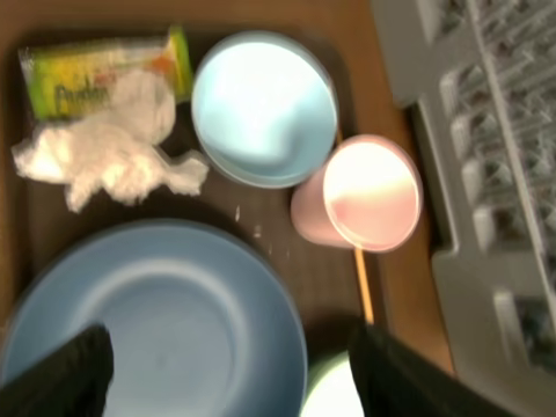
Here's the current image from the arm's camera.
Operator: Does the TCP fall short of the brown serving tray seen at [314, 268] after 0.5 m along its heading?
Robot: Nope.
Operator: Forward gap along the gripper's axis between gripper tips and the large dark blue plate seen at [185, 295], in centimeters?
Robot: Moving straight along its axis, the tool tip reaches the level of the large dark blue plate seen at [185, 295] after 17.0 cm.
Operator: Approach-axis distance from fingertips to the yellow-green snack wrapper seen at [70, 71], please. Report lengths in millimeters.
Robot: In the gripper's forward direction, the gap from the tips to the yellow-green snack wrapper seen at [70, 71] measures 240 mm.
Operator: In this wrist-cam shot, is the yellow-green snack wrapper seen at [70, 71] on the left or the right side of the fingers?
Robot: To reach the yellow-green snack wrapper seen at [70, 71], the hand has to go left.
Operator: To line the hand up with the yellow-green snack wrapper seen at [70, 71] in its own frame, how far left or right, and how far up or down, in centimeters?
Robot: To center the yellow-green snack wrapper seen at [70, 71] on the tool axis, the gripper moves 12.4 cm to the left and 4.0 cm up.
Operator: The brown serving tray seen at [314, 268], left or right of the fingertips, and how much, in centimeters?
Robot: Seen from the wrist camera, the brown serving tray seen at [314, 268] is offset from the fingertips by 7.6 cm to the right.
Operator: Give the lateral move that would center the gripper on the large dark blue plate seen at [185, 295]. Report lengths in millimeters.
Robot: In the left-right direction, the large dark blue plate seen at [185, 295] is displaced from the claw by 34 mm to the left.
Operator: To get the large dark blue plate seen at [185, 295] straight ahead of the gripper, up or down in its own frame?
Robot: In the gripper's frame, the vertical direction toward the large dark blue plate seen at [185, 295] is down.
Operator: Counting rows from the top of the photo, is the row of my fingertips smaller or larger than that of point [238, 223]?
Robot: The row number is larger for the fingertips.
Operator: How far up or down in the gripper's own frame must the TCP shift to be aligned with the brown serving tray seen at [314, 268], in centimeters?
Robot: The gripper's vertical error to the brown serving tray seen at [314, 268], expressed in its own frame, is 12.1 cm down.
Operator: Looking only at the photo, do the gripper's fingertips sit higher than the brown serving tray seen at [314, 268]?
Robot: Nope.
